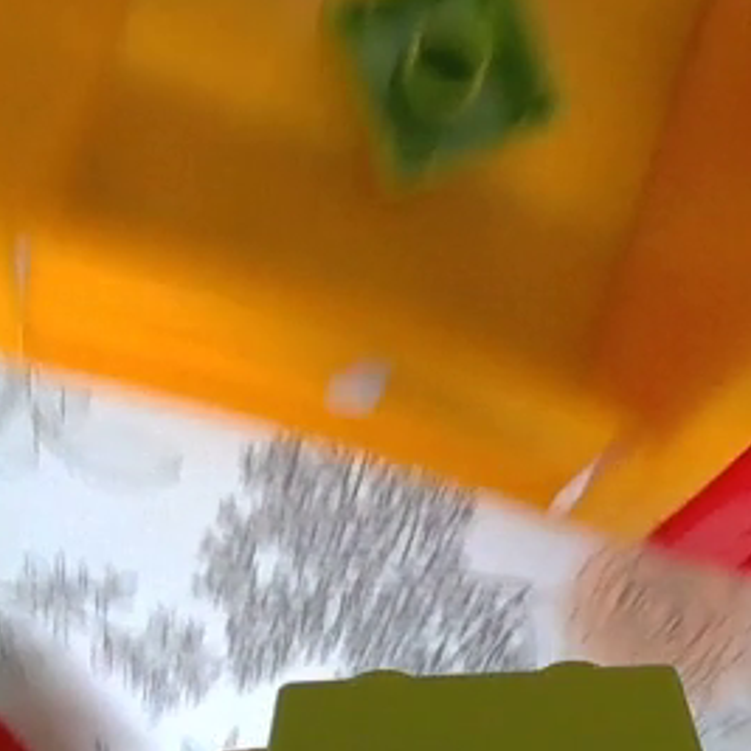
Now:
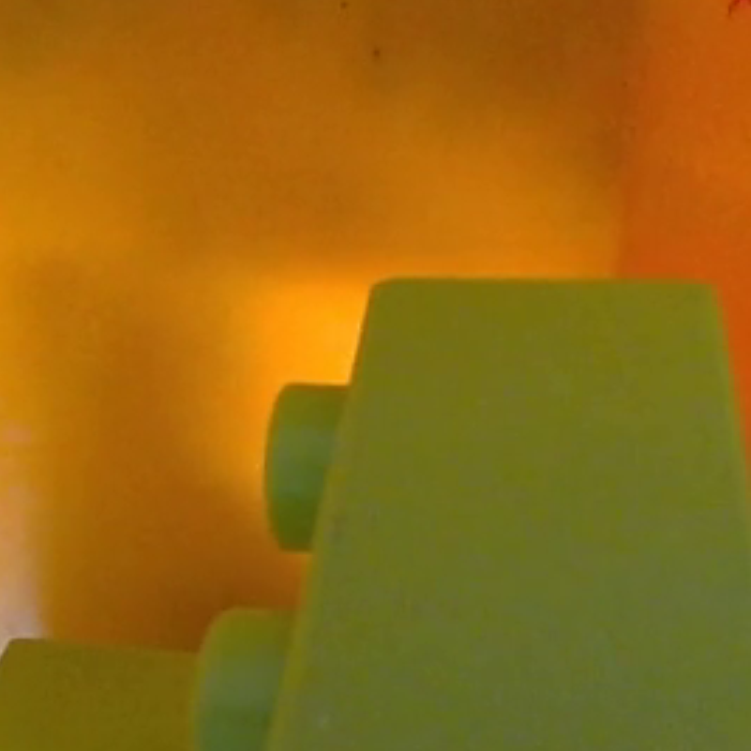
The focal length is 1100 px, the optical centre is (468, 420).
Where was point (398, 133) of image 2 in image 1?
out of view
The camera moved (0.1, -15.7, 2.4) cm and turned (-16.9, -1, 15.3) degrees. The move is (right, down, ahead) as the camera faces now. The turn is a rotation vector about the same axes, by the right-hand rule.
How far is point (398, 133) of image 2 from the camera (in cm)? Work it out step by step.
In image 1: out of view, so can't triangulate
Depth ≈ 12.2 cm
